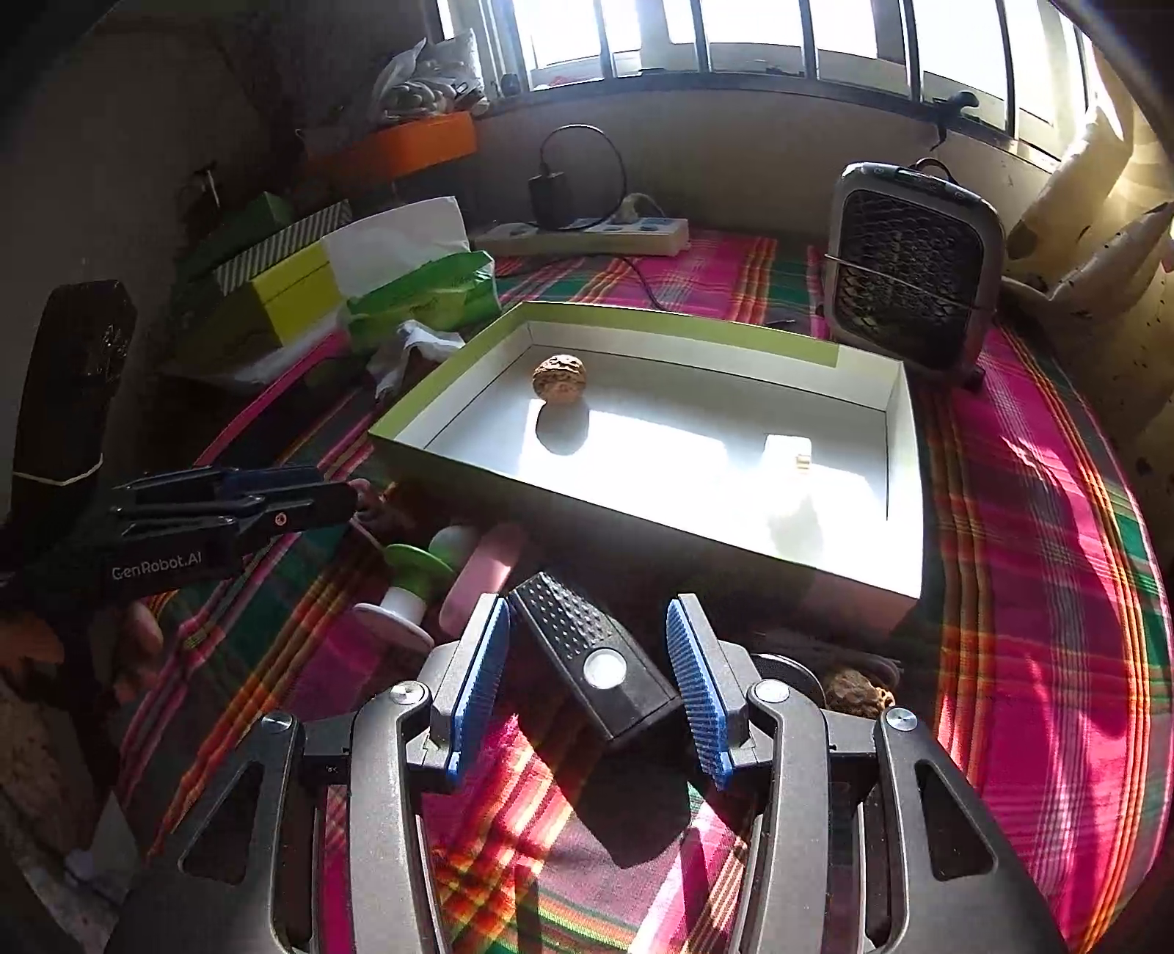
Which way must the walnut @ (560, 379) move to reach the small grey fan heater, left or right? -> Right.
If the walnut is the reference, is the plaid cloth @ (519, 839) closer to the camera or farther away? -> Closer.
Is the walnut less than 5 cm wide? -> Yes.
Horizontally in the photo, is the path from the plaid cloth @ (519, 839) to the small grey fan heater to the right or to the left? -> Right.
